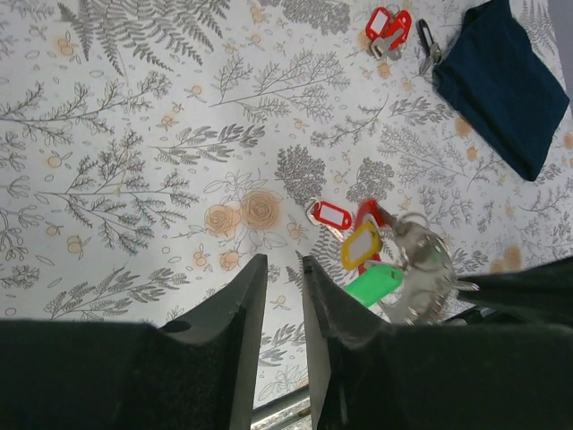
Of the pair point (147, 236) and point (383, 158), the one farther out is point (383, 158).
Point (210, 248) appears at a camera distance of 0.318 m.
Point (486, 241) appears at a camera distance of 0.476 m.
